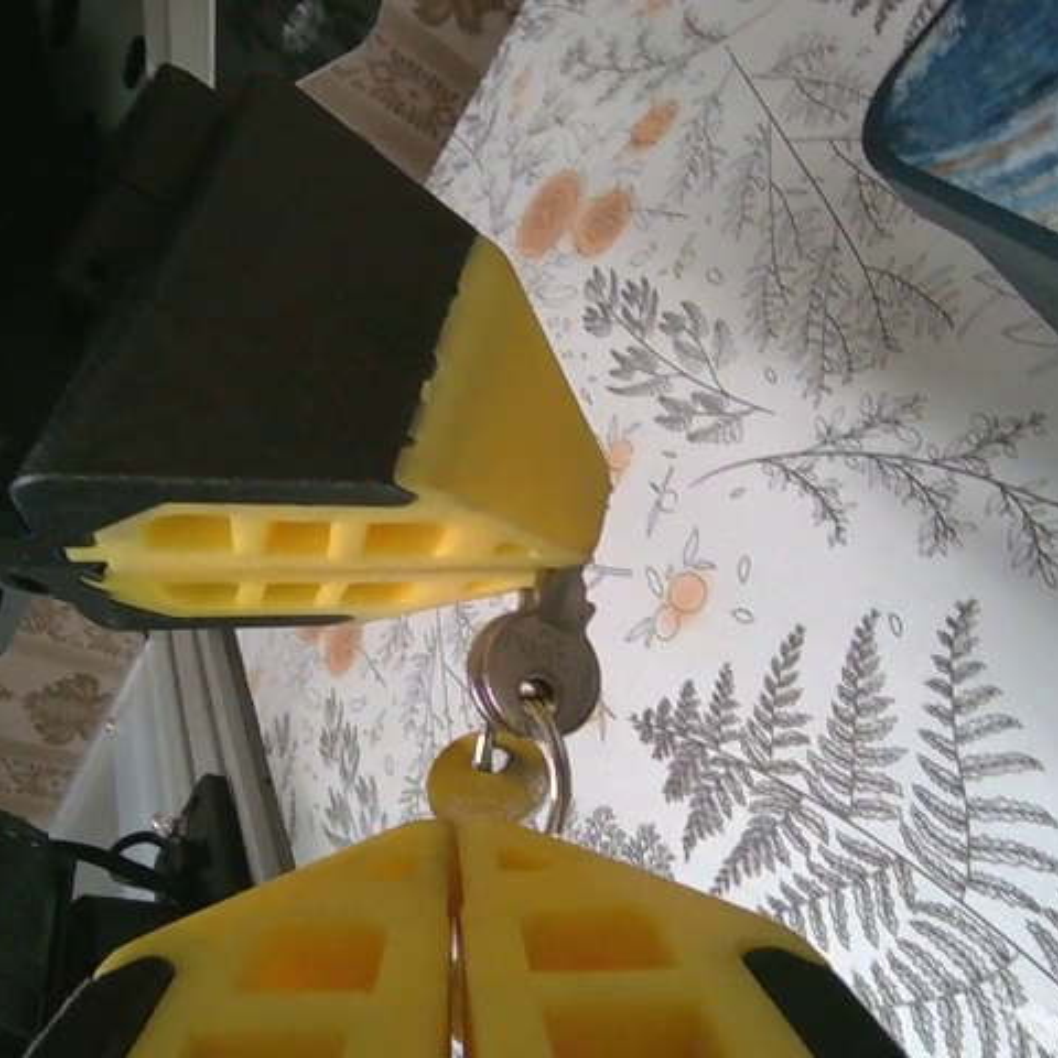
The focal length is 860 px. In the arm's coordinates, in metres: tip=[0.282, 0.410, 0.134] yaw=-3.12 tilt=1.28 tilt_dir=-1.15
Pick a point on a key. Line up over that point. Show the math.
Key: at (532, 651)
Spot straight below the gripper: (972, 964)
Offset right in the picture: about 0.007 m (measured in the arm's xy plane; from this camera angle, the point appears left of the landing spot)
Offset up in the picture: about 0.025 m
Picture right, in the arm's axes = (cos(yaw), sin(yaw)) = (cos(-3.12), sin(-3.12)) = (-1.000, -0.022)
Picture up, in the arm's axes = (-sin(yaw), cos(yaw)) = (0.022, -1.000)
Move = offset right * picture right + offset up * picture up = 0.007 * (-1.000, -0.022) + 0.025 * (0.022, -1.000) = (-0.006, -0.025) m
Goal = tip + move = (0.282, 0.410) + (-0.006, -0.025) = (0.276, 0.385) m
Length of the move = sqrt((-0.006)^2 + (-0.025)^2) = 0.026 m
Lined up already (within 0.02 m)? 0.026 >= 0.02, so no
